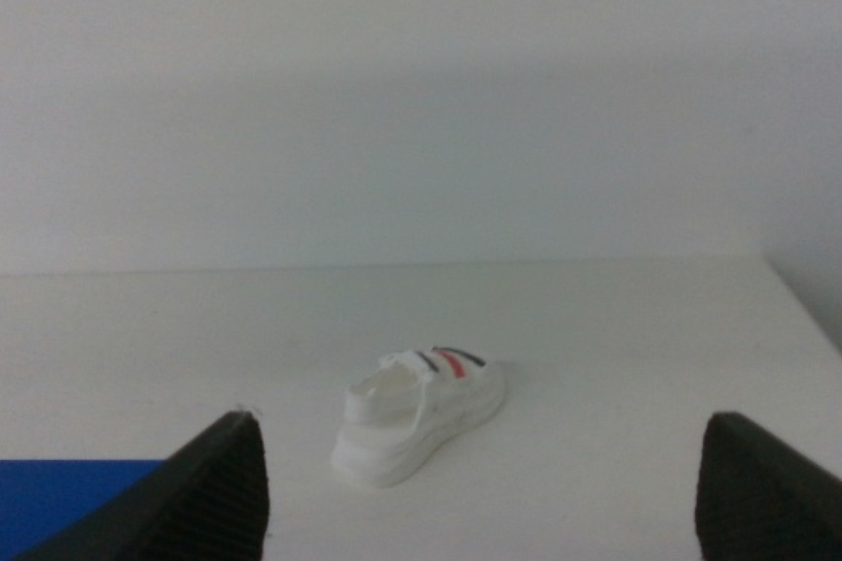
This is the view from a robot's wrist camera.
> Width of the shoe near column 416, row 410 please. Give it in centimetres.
6.1 centimetres
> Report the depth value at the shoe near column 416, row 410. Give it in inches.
16.7 inches
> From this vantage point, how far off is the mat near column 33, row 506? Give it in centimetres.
38.4 centimetres
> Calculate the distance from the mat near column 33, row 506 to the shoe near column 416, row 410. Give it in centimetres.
21.1 centimetres
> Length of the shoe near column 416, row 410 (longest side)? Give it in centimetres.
11.3 centimetres
